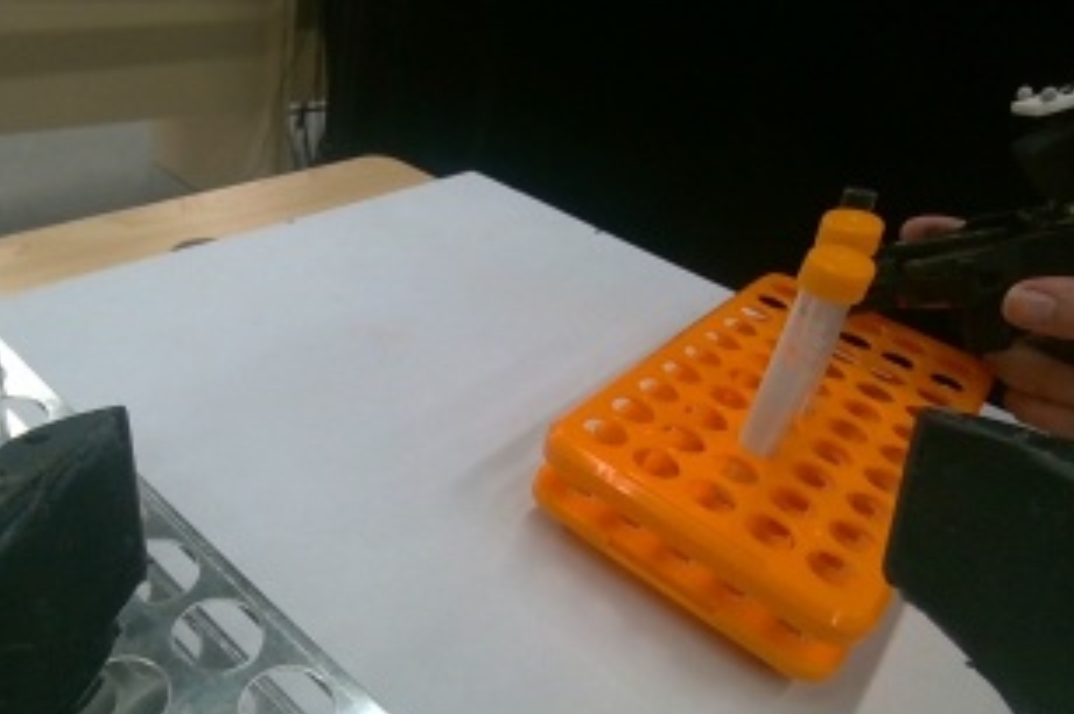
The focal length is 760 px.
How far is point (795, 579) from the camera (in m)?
0.24
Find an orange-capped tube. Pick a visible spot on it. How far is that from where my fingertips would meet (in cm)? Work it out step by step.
Where the fingertips would meet: pixel (499, 433), depth: about 11.2 cm
Orange-capped tube: pixel (837, 271), depth: about 23.9 cm
Forward = object depth - fingertip depth = 23.9 - 11.2 = 12.7 cm
Right of the fingertips: about 11.8 cm
Down from the fingertips: about -4.9 cm
Straight-line distance = sqrt(forward^2 + right^2 + down^2) = sqrt(12.7^2 + 11.8^2 + (-4.9)^2) = 18.0 cm
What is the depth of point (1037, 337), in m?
0.34
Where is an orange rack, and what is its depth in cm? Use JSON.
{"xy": [750, 533], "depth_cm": 25.6}
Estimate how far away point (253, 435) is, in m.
0.33
